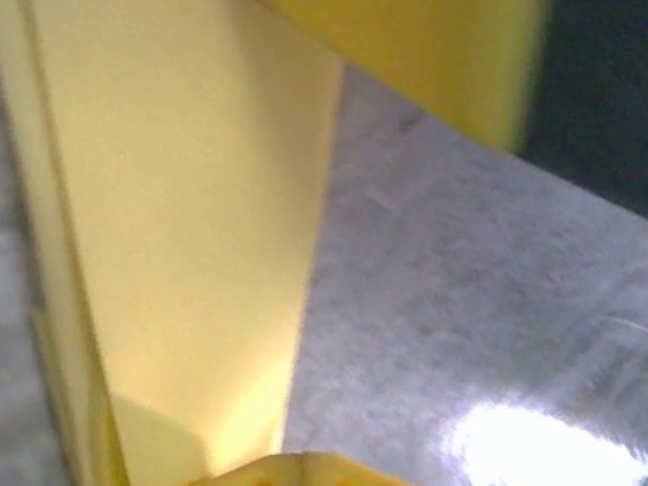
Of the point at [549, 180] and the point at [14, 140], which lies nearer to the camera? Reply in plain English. Weighing the point at [549, 180] against the point at [14, 140] for camera distance, the nearer is the point at [14, 140].
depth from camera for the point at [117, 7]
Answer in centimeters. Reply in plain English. The point at [117, 7] sits 6.9 cm from the camera.
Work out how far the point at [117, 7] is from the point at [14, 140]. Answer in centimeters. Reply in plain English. Taking depth into account, the point at [117, 7] and the point at [14, 140] are 1.7 cm apart.
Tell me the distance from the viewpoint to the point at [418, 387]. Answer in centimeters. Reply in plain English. The depth at the point at [418, 387] is 13.5 cm.
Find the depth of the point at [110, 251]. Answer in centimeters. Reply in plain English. The z-distance from the camera to the point at [110, 251] is 7.5 cm.
